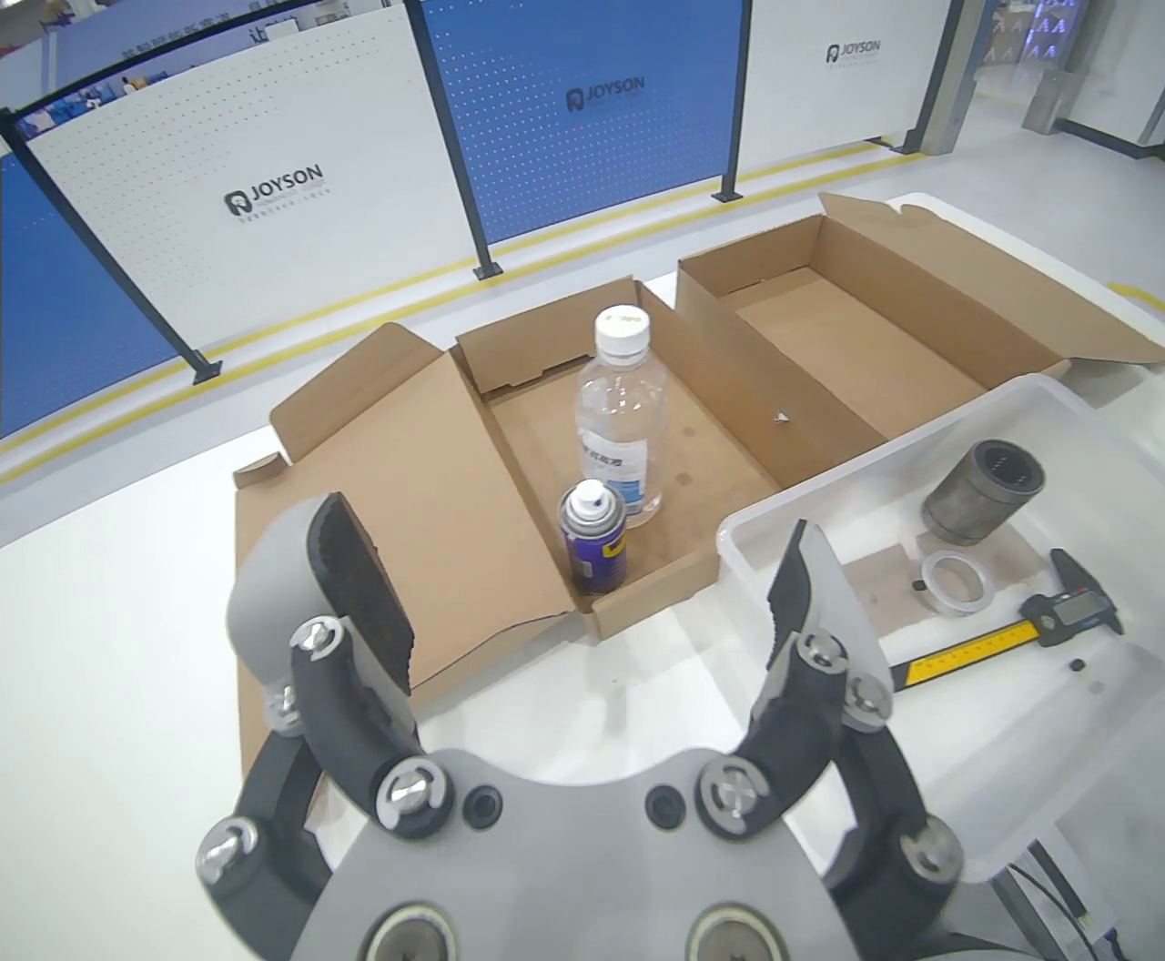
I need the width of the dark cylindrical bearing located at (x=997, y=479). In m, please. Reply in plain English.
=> About 0.051 m, judging by the image.
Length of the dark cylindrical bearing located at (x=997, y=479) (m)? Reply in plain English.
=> Around 0.083 m, longest side.
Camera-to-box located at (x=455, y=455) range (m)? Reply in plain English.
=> Depth: 0.368 m.
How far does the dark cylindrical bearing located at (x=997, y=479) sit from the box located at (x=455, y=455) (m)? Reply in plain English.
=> Approximately 0.400 m.
